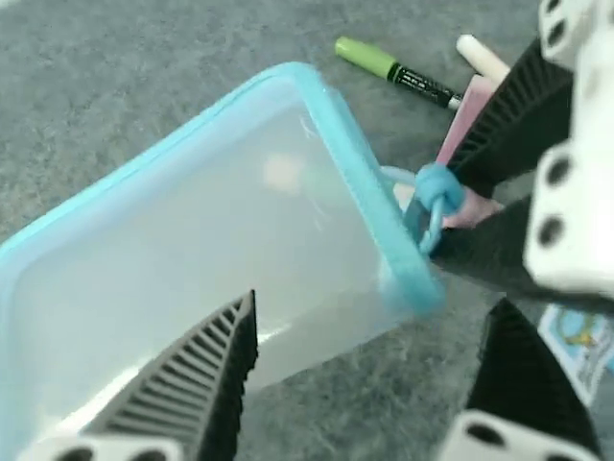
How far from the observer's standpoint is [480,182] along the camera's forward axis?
13.9 cm

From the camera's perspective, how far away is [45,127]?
26.5 centimetres

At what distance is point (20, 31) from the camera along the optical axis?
305mm

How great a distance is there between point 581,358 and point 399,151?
119 millimetres

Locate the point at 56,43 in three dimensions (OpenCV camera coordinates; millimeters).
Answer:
(-168, -127, 292)

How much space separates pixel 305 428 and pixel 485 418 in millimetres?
119

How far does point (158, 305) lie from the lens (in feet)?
0.679

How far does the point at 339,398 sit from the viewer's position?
0.602 feet

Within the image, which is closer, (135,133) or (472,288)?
(472,288)

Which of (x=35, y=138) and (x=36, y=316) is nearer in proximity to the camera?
(x=36, y=316)

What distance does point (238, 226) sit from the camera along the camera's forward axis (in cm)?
21.0

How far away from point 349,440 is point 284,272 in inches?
2.96

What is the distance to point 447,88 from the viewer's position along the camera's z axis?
0.222 meters

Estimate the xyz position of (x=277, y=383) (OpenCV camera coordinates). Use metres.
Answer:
(-0.012, 0.066, 0.190)

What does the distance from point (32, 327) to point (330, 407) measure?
6.00 inches

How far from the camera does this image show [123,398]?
0.276 feet

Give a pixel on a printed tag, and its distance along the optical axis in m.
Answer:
(580, 338), 0.176 m

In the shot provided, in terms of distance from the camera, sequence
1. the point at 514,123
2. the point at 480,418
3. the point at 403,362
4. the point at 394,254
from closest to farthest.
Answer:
the point at 480,418, the point at 514,123, the point at 394,254, the point at 403,362
